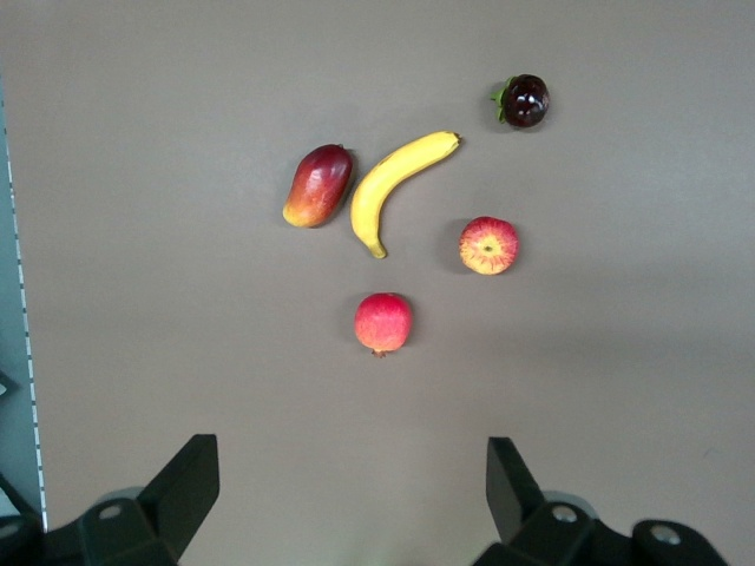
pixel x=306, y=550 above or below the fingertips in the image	Below.
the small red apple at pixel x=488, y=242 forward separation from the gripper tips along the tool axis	16 inches.
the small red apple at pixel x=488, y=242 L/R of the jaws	Right.
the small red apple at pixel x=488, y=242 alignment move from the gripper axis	Right by 6 inches, then up by 3 inches.
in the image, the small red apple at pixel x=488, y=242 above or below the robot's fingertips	Above.
